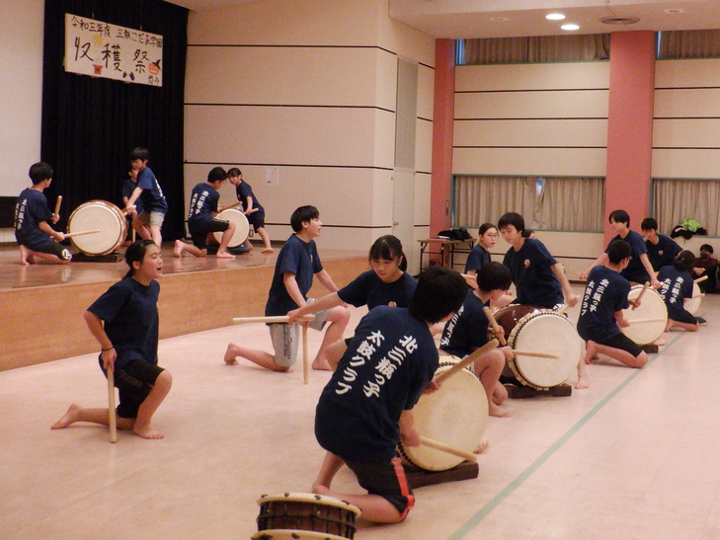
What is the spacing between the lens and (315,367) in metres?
5.94

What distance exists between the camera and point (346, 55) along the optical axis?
10.9 m

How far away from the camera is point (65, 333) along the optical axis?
5.98 m

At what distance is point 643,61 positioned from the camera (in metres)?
11.4

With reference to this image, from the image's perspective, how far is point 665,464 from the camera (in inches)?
153

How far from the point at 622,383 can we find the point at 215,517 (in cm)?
355

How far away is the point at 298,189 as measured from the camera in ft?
37.1

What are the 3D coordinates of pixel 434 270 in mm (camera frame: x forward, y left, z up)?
(2951, -270, 0)

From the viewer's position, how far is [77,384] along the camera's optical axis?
5.22 m

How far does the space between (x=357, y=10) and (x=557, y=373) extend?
7.16 m

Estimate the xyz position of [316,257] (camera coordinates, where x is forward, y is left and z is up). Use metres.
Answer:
(5.81, 0.31, 0.09)

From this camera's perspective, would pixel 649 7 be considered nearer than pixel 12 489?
No

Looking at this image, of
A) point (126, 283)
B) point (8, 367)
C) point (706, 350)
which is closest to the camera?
point (126, 283)

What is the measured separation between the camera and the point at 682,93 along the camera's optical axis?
11.7 meters

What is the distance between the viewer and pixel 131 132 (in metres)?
10.7

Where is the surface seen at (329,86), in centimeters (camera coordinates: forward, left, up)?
(1107, 42, 251)

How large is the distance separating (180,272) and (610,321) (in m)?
3.66

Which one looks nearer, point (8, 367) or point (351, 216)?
point (8, 367)

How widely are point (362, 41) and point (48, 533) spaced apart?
353 inches

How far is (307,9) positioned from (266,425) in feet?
26.2

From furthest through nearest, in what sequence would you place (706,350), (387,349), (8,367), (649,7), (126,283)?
(649,7), (706,350), (8,367), (126,283), (387,349)

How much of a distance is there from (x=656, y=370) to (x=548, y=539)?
3582 millimetres
